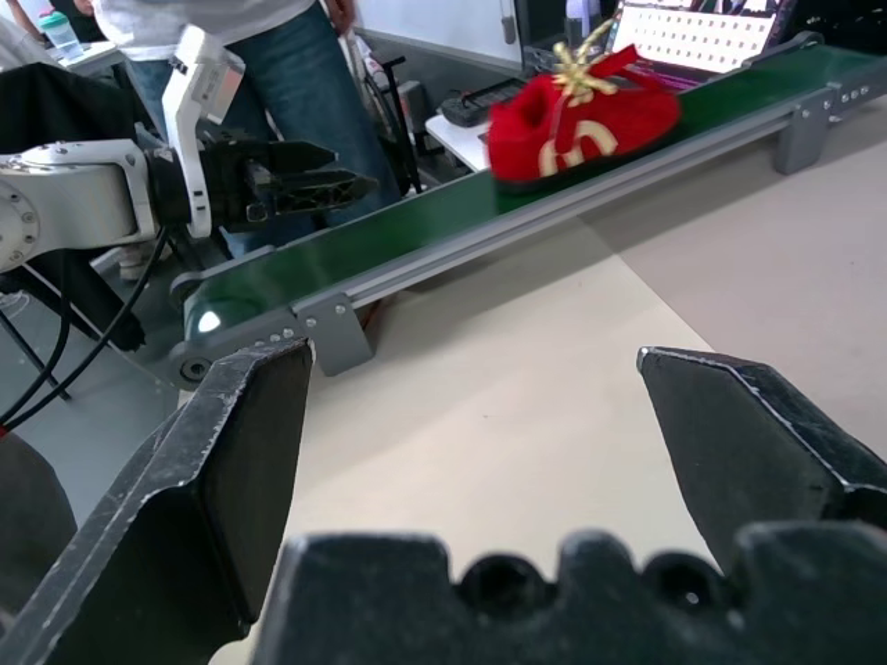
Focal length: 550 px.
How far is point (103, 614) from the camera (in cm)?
5.3
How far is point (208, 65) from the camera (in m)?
0.343
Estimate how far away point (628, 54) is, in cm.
41.6
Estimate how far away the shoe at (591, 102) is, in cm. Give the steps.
True size ≈ 14.4 cm
Endpoints: (487, 150), (651, 76)
Size in pixels = √((651 - 487)² + (150 - 76)²) = 180 px
Depth = focal length · true size / size in pixels = 550 · 14.4 / 180 = 44.0 cm
